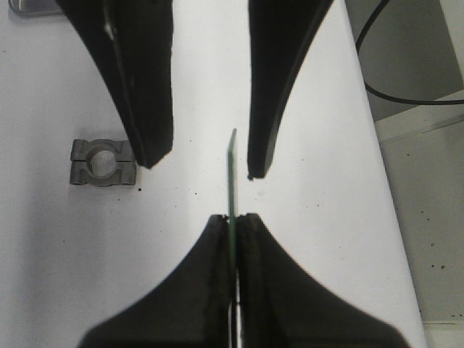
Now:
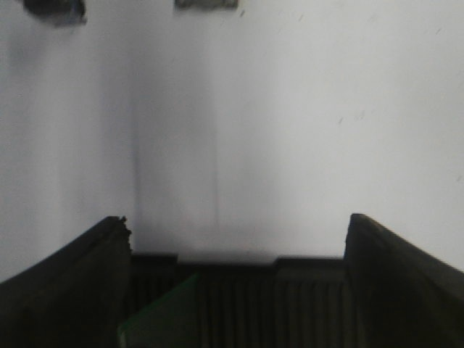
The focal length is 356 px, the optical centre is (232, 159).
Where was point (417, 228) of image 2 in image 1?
out of view
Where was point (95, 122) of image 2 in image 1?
out of view
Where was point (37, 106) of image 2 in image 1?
out of view
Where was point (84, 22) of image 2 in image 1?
out of view
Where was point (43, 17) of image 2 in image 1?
out of view
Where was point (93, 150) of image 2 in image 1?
out of view
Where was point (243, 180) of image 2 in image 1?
out of view
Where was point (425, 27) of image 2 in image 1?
[302, 206]
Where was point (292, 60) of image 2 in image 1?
[186, 239]
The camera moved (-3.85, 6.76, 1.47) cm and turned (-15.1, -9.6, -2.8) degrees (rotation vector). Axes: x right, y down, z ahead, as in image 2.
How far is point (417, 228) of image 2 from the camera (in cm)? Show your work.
In image 1: out of view, so can't triangulate
Depth by eye ≈ 27.9 cm
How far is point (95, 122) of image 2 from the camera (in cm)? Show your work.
In image 1: out of view, so can't triangulate
Depth by eye ≈ 32.1 cm
